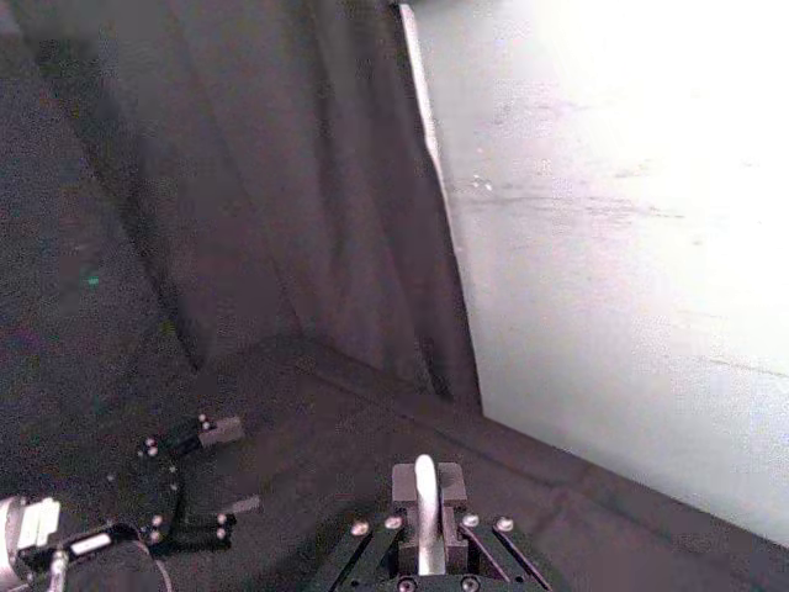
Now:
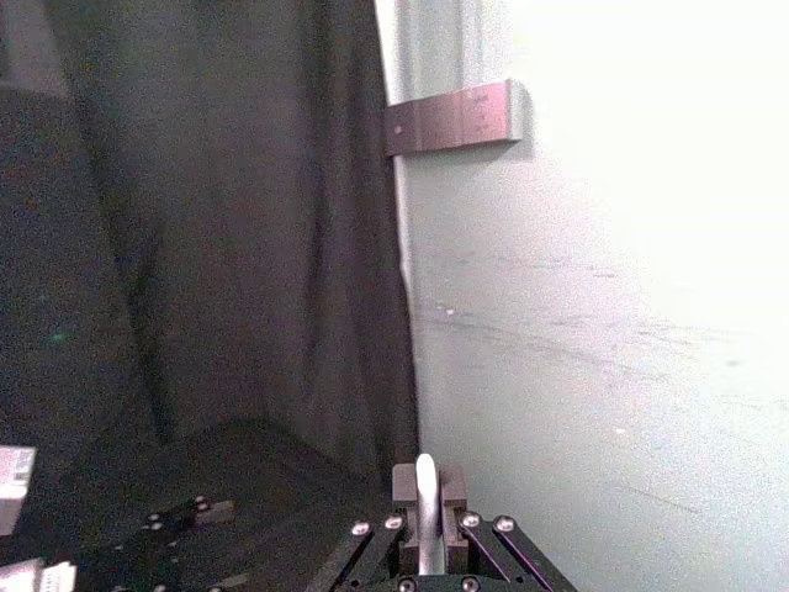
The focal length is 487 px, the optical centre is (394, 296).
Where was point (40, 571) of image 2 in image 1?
[21, 510]
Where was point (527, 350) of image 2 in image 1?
[584, 217]
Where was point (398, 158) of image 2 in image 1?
[405, 7]
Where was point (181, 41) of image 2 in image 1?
out of view
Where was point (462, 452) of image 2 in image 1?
[520, 345]
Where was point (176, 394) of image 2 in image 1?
[200, 319]
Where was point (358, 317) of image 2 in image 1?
[384, 211]
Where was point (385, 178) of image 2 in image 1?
[393, 38]
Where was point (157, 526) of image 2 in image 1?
[153, 451]
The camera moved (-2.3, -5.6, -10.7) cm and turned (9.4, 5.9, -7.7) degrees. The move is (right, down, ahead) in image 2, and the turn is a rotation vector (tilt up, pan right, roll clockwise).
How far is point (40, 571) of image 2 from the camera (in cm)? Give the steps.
Same point in image 1: (21, 510)
Lens distortion: small
With the camera's turn undone = (21, 510) rotated by (-9.4, -5.9, 7.7) degrees = (-143, 573)
Parallax in x = -143 - 40 = -183 px
Pixels from centre = -143 - 394 = -537 px
Depth = (focal length * move right - pixels from centre * move ahead) / parallax = (487 * (-2.3) - (-537) * (-10.7)) / (-183) = (-1120.1 - 5745.9) / (-183) = -6866 / (-183) = 37.5 cm
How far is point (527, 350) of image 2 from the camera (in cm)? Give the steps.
Same point in image 1: (584, 217)
Lens distortion: small
With the camera's turn undone = (584, 217) rotated by (-9.4, -5.9, 7.7) degrees = (530, 320)
Parallax in y = 320 - 350 = -30 px
Pixels from centre = 320 - 296 = 24 px
Depth = (focal length * move down - pixels from centre * move ahead) / parallax = (487 * (-5.6) - 24 * (-10.7)) / (-30) = (-2727.2 - (-256.8)) / (-30) = -2470.4 / (-30) = 82.3 cm
